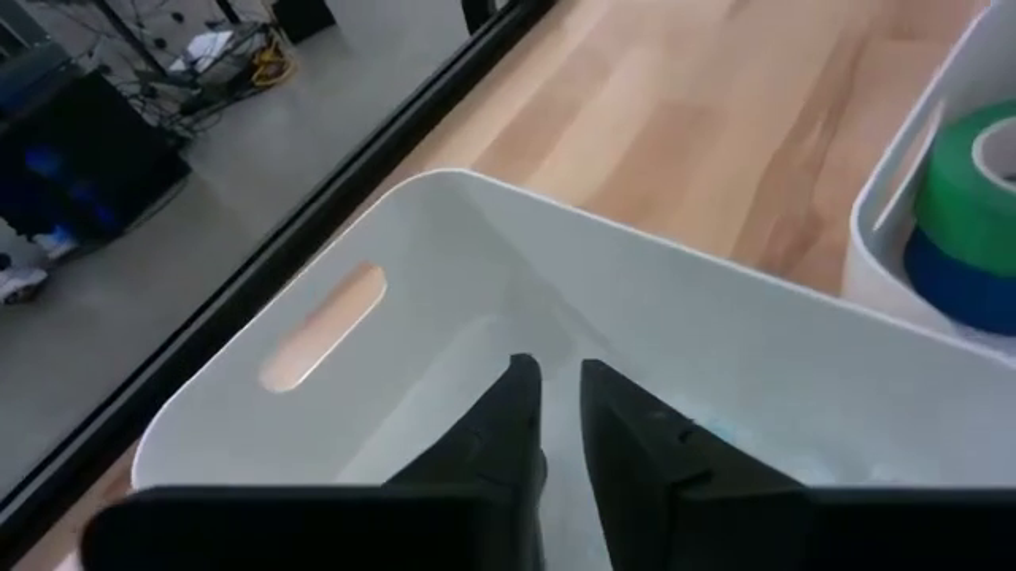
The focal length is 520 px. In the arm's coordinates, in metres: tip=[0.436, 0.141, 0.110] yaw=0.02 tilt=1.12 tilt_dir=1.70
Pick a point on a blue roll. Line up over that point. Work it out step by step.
Blue roll: at (959, 286)
Going straight down, the gripper lands at: (603, 527)
Offset right in the image: about 0.134 m
Offset up in the image: about 0.063 m
Image right, in the arm's axes = (cos(yaw), sin(yaw)) = (cos(0.02), sin(0.02)) = (1.000, 0.020)
Image up, in the arm's axes = (-sin(yaw), cos(yaw)) = (-0.020, 1.000)
Move = offset right * image right + offset up * image up = 0.134 * (1.000, 0.020) + 0.063 * (-0.020, 1.000) = (0.133, 0.066) m
New position = tip + move = (0.436, 0.141) + (0.133, 0.066) = (0.569, 0.207) m
Distance to move = sqrt(0.133^2 + 0.066^2) = 0.148 m
Lined up already (within 0.02 m)? 0.148 >= 0.02, so no
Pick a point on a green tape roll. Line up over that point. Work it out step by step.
Green tape roll: at (972, 167)
Going straight down, the gripper lands at: (603, 527)
Offset right in the image: about 0.132 m
Offset up in the image: about 0.077 m
Image right, in the arm's axes = (cos(yaw), sin(yaw)) = (cos(0.02), sin(0.02)) = (1.000, 0.020)
Image up, in the arm's axes = (-sin(yaw), cos(yaw)) = (-0.020, 1.000)
Move = offset right * image right + offset up * image up = 0.132 * (1.000, 0.020) + 0.077 * (-0.020, 1.000) = (0.130, 0.080) m
New position = tip + move = (0.436, 0.141) + (0.130, 0.080) = (0.566, 0.221) m
Distance to move = sqrt(0.130^2 + 0.080^2) = 0.153 m
Lined up already (within 0.02 m)? 0.153 >= 0.02, so no
